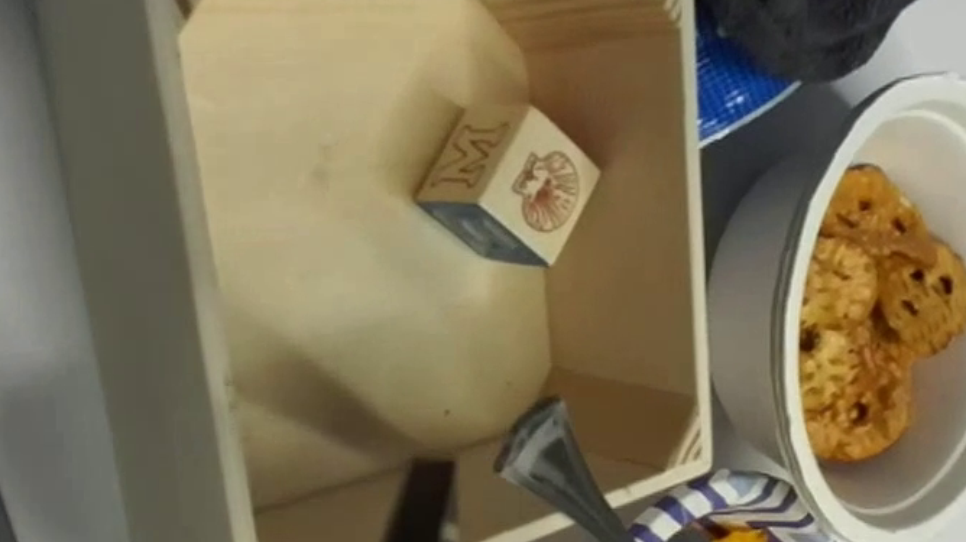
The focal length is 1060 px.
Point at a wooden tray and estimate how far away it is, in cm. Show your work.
Position in the image: (320, 343)
Endpoints: (86, 290), (698, 190)
Span in pixels = √((698 − 86)² + (290 − 190)²) = 620 px
Actual span ≈ 14.3 cm
Distance from the camera = focal length × actual span ÷ span in pixels = 1060 × 14.3 ÷ 620 = 24.4 cm
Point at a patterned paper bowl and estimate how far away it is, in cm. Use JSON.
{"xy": [744, 499], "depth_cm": 33.0}
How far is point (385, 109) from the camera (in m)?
0.270
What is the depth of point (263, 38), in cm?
24.7
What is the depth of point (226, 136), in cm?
24.5
